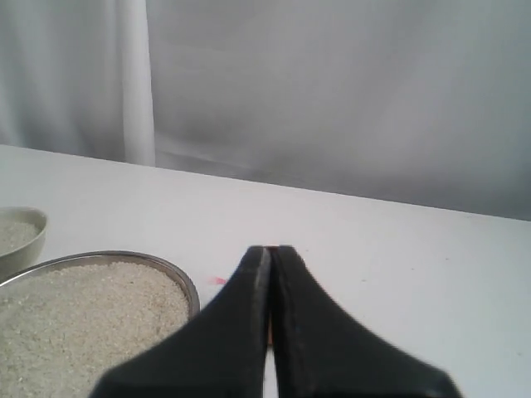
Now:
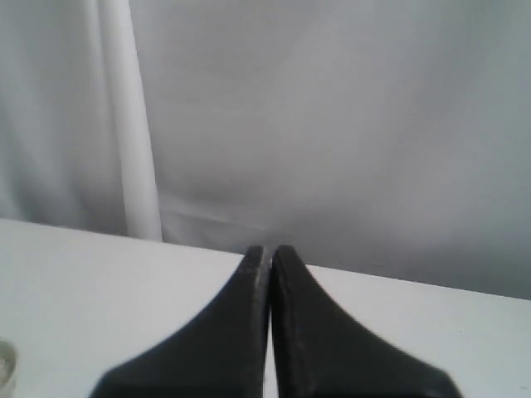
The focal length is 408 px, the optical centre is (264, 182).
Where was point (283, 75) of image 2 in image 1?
[271, 23]
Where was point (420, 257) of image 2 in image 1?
[380, 191]
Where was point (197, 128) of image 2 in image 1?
[193, 71]
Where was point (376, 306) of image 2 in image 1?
[338, 212]
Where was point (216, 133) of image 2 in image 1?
[210, 76]
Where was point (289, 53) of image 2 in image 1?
[278, 3]
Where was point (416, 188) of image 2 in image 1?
[379, 128]
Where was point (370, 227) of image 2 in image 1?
[339, 164]
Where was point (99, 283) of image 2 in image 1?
[105, 190]
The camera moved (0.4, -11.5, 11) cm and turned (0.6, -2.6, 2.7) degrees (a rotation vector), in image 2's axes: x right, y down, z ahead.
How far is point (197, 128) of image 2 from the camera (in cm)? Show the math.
In image 1: (193, 71)
Lens distortion: small
Corrected for the turn = (193, 71) rotated by (-0.6, 2.6, -2.7) degrees = (207, 79)
Parallax in y = 79 - 128 = -49 px
Pixels from centre = 79 - 182 = -103 px
Depth = (focal length * move down - pixels from centre * move ahead) / parallax = (408 * (-11.5) - (-103) * 11) / (-49) = (-4692 - (-1133)) / (-49) = -3559 / (-49) = 72.6 cm
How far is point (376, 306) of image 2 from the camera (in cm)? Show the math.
In image 1: (338, 212)
Lens distortion: small
Corrected for the turn = (338, 212) rotated by (-0.6, 2.6, -2.7) degrees = (359, 213)
Parallax in y = 213 - 306 = -93 px
Pixels from centre = 213 - 182 = 31 px
Depth = (focal length * move down - pixels from centre * move ahead) / parallax = (408 * (-11.5) - 31 * 11) / (-93) = (-4692 - 341) / (-93) = -5033 / (-93) = 54.1 cm
